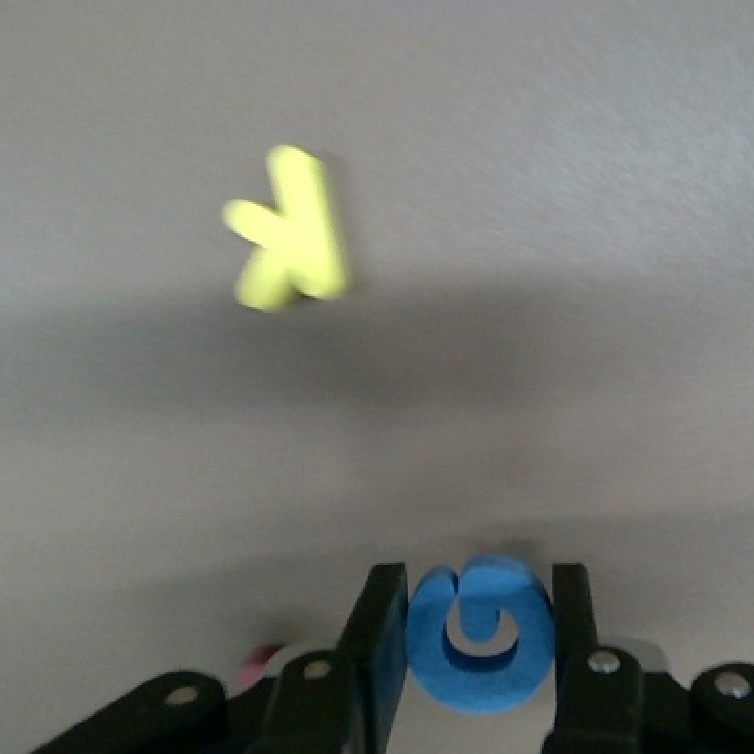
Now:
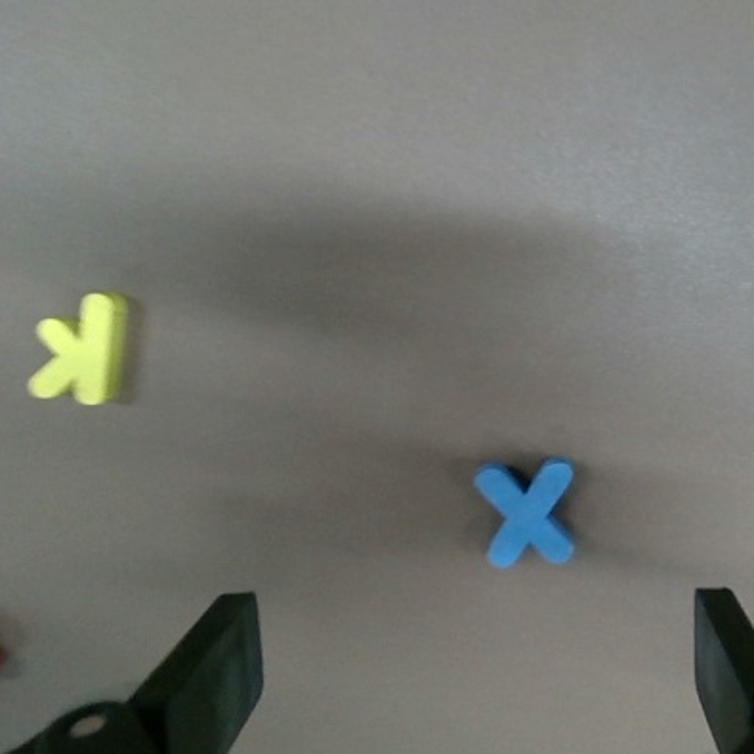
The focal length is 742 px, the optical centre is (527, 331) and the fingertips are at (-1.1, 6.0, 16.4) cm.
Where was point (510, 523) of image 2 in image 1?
out of view
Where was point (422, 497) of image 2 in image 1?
out of view
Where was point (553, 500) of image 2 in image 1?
out of view
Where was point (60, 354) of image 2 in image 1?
[262, 241]
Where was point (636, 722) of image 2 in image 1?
out of view
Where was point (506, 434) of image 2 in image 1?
out of view
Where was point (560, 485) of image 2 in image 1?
out of view
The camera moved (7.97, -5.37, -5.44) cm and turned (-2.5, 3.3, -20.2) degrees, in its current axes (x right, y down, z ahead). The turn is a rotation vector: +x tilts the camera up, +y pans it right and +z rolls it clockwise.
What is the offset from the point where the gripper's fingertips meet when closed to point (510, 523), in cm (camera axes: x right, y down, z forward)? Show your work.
Same point in image 1: out of view, so can't triangulate
Estimated depth ≈ 22.0 cm
Right of the camera = (x - centre x) × depth / focal length = (510 - 527) × 22.0 / 742 = -0.5 cm
Down from the camera = (y - centre y) × depth / focal length = (523 - 331) × 22.0 / 742 = 5.7 cm
Offset = (right, down, depth) - fingertips = (-0.5, 5.7, 22.0) - (-1.1, 6.0, 16.4) = (0.6, -0.3, 5.6) cm
Between the fingers? no
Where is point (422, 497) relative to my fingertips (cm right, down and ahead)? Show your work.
Same point in image 1: out of view, so can't triangulate
Estimated depth ≈ 22.6 cm
Right of the camera = (x - centre x) × depth / focal length = (422 - 527) × 22.6 / 742 = -3.2 cm
Down from the camera = (y - centre y) × depth / focal length = (497 - 331) × 22.6 / 742 = 5.1 cm
Offset = (right, down, depth) - fingertips = (-3.2, 5.1, 22.6) - (-1.1, 6.0, 16.4) = (-2.1, -0.9, 6.2) cm
Between the fingers? no
